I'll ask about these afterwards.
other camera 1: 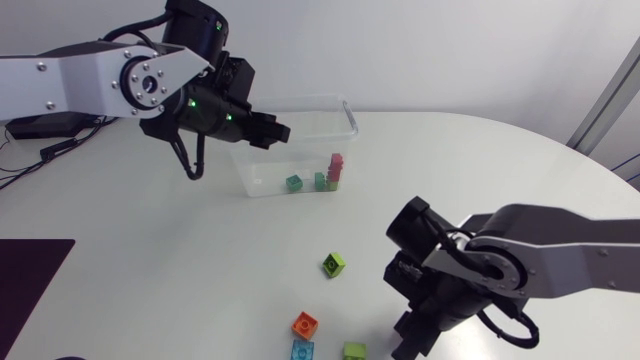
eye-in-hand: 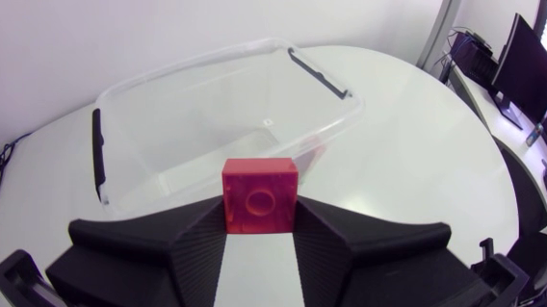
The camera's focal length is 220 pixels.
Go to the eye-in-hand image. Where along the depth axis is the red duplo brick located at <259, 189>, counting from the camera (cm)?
Roughly 9.3 cm.
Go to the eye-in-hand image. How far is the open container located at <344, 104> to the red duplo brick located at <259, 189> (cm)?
Roughly 20.0 cm.
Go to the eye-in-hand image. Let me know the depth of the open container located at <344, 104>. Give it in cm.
Roughly 25.3 cm.
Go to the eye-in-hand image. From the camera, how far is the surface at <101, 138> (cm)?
Roughly 16.1 cm.
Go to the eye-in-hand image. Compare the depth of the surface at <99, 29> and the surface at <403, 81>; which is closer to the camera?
The surface at <99, 29>.
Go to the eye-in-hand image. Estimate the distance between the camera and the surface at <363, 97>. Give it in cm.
Roughly 52.6 cm.
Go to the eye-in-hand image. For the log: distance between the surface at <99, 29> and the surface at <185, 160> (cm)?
Roughly 38.1 cm.
